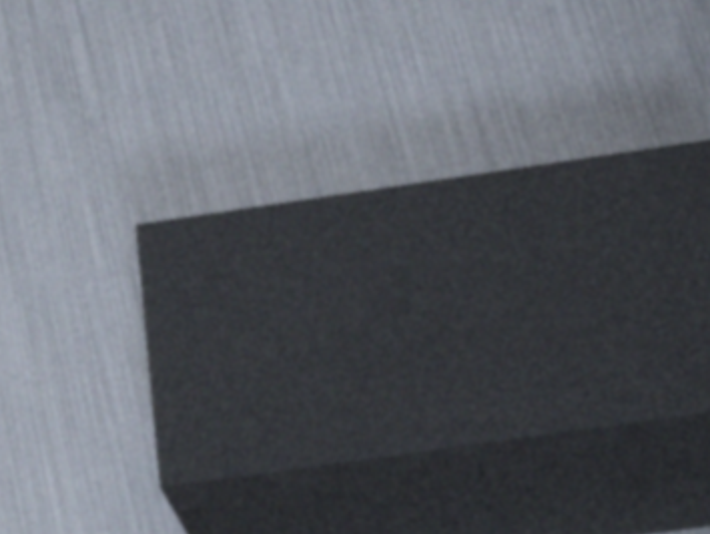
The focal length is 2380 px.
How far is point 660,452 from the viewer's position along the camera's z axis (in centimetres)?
44.8

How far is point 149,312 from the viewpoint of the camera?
44.4 cm

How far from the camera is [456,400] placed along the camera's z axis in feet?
1.419

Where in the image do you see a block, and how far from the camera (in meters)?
(494, 362), 0.434 meters

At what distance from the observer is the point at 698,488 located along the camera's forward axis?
1.557 feet
